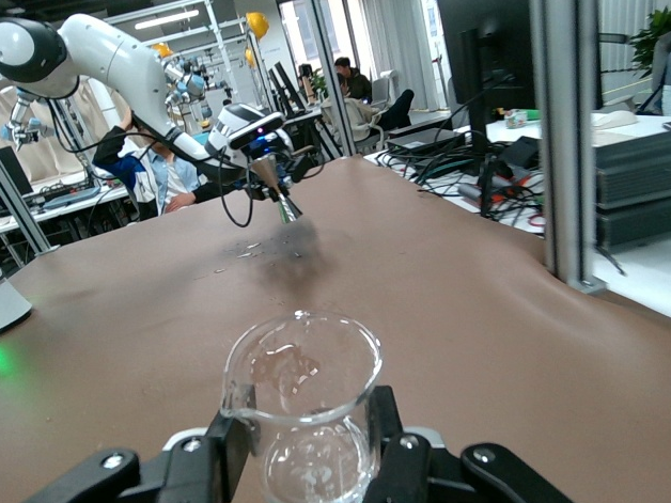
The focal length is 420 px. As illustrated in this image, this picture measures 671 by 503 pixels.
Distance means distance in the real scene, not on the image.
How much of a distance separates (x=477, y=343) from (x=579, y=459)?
0.16 metres

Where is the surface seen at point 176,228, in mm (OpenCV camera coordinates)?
(-492, -73, 1286)

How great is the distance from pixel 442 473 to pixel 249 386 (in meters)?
0.07

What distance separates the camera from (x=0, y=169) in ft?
4.41

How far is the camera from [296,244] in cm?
89.4

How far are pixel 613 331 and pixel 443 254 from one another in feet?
0.95

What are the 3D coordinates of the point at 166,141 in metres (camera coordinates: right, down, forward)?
(-0.337, -0.219, 0.823)

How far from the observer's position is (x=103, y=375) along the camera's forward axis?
0.61 meters

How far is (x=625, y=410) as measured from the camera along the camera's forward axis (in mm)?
341

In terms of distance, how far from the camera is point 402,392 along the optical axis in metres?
0.43

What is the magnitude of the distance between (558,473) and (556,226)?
0.937ft

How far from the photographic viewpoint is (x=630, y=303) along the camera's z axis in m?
0.45

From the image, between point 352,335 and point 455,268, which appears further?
point 455,268

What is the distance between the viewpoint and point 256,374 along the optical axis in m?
0.15

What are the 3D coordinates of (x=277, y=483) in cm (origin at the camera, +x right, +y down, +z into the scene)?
(-2.0, 7.8, 13.8)

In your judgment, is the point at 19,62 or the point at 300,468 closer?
the point at 300,468

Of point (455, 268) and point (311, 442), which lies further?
point (455, 268)

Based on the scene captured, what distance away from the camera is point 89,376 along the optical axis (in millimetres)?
617

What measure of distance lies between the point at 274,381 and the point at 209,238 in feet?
3.27

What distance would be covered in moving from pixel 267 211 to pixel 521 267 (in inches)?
30.28

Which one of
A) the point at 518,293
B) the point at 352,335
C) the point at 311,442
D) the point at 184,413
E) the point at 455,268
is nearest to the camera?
the point at 311,442

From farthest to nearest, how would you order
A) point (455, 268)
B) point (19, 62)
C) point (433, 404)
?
point (19, 62)
point (455, 268)
point (433, 404)

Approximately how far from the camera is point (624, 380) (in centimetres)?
36.6
